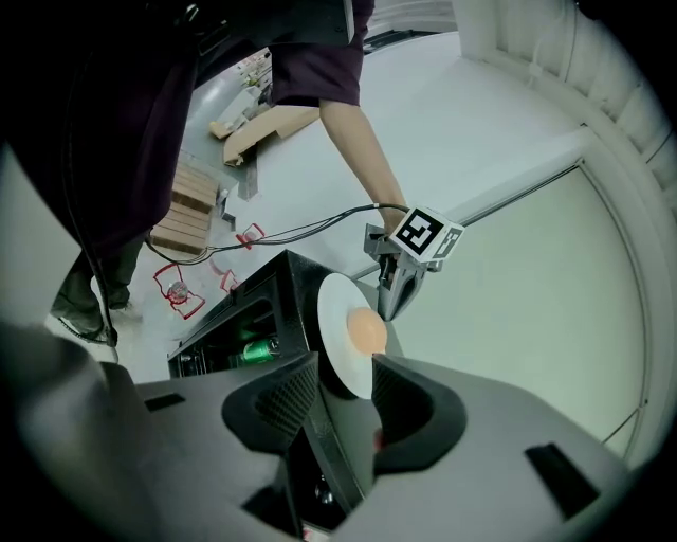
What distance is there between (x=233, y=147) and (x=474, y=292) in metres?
2.081

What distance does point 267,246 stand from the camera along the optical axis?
35.66 inches

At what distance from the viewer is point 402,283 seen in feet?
0.839

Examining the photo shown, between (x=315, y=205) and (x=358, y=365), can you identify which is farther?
(x=315, y=205)

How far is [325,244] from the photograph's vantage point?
0.771 metres

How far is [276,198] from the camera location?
1.022 metres

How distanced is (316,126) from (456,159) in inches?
41.88

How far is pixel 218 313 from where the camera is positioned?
20.9cm

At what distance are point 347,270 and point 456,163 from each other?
697 millimetres

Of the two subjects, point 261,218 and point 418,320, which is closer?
point 418,320

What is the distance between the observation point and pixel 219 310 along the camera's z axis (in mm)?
207

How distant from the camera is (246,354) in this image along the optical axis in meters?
0.367

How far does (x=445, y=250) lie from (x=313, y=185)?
0.883 m

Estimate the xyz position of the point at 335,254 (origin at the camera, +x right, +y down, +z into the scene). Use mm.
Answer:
(-26, -86, 724)

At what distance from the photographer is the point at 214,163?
99.1 centimetres

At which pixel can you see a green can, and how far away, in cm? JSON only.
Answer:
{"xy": [252, 350], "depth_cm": 36.3}

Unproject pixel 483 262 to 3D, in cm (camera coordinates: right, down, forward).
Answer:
(62.5, -5.0, 56.6)
